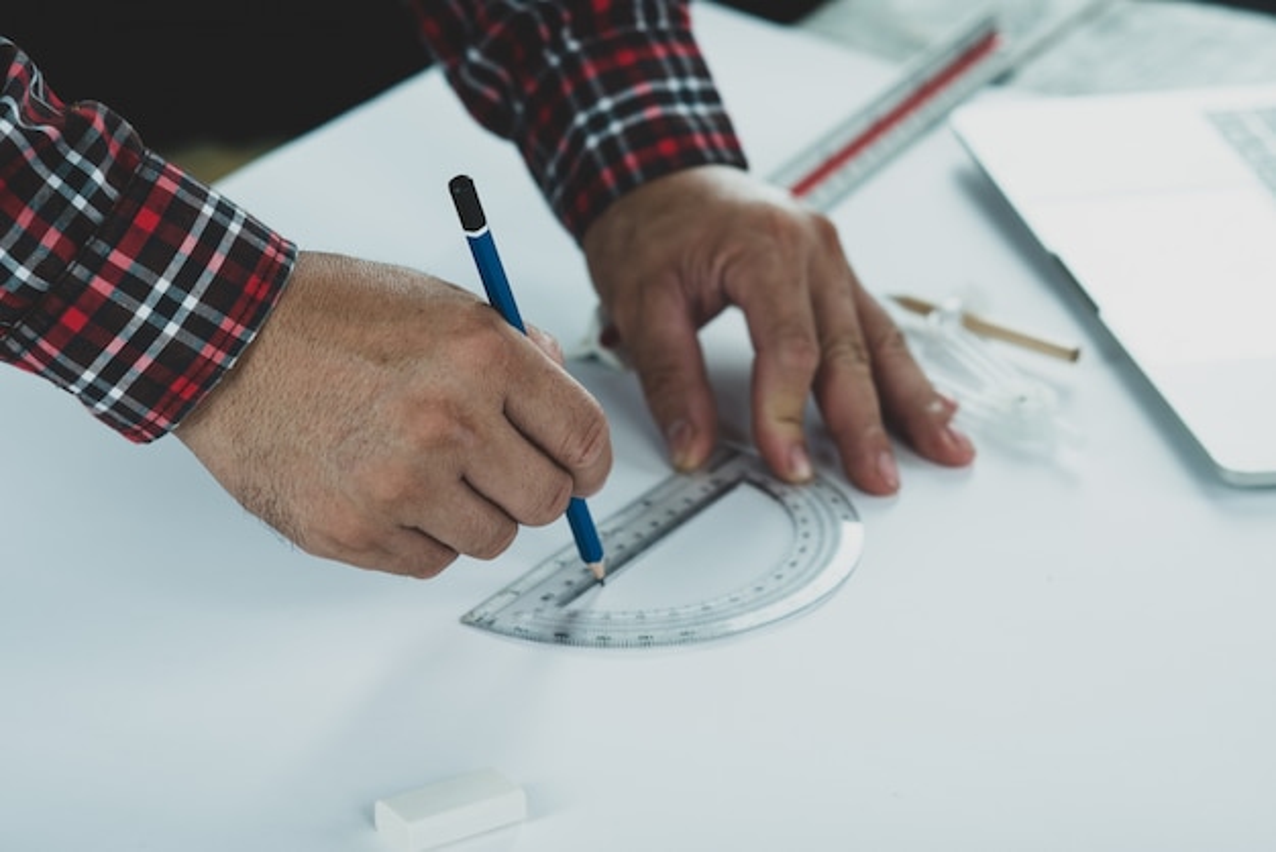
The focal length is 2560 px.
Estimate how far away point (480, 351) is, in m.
0.862
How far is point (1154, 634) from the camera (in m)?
0.894
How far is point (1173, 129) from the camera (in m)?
1.185
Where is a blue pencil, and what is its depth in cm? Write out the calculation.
Position in the image: (514, 318)
Opposite edges: (457, 176), (600, 579)
Apparent size = sqrt((600 - 457)^2 + (579 - 176)^2) = 428 px
True size ≈ 14.5 cm
Distance from the camera = focal length * true size / apparent size = 2560 * 14.5 / 428 = 86.7 cm
